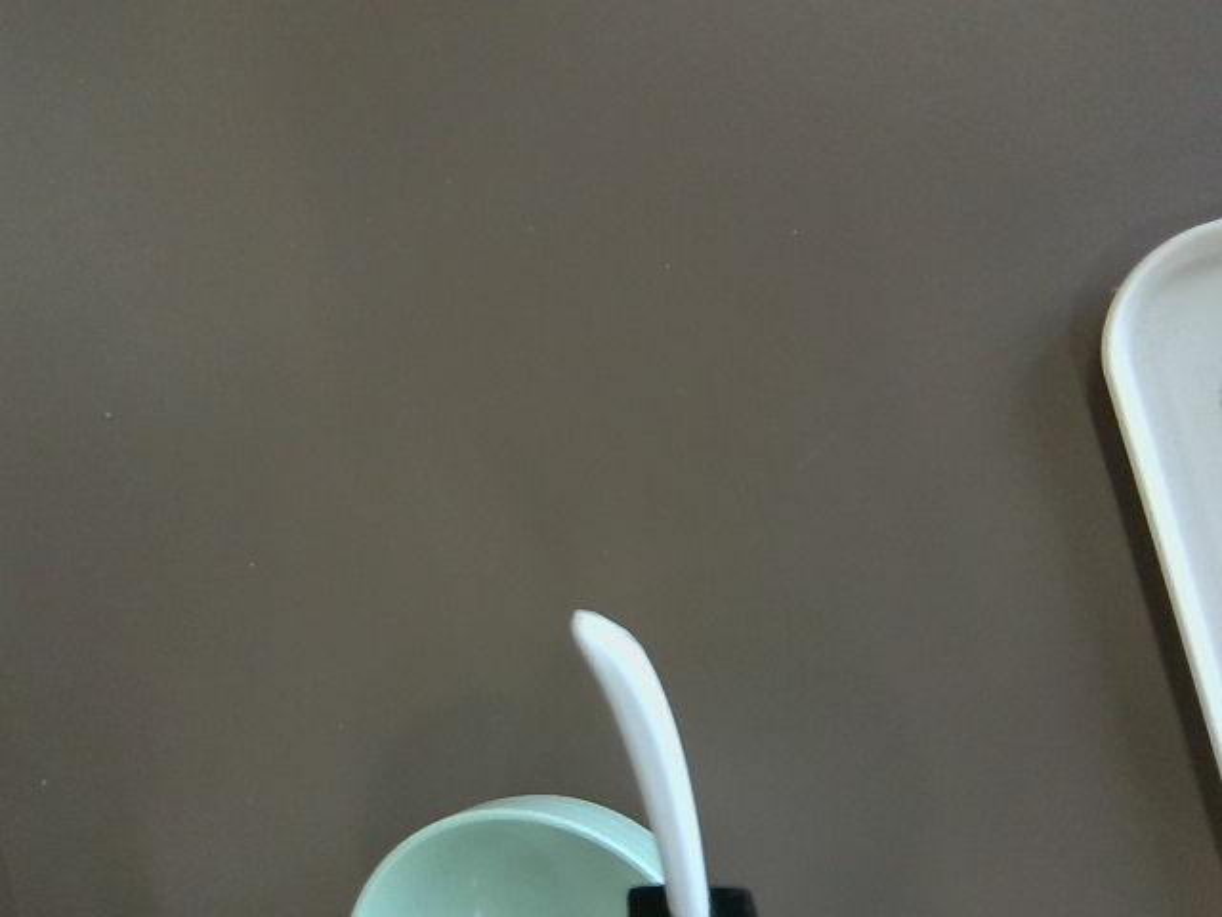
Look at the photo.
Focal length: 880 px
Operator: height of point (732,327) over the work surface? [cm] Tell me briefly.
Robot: It's 0.0 cm up.
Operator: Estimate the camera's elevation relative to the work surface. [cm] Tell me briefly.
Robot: It's 29.7 cm up.
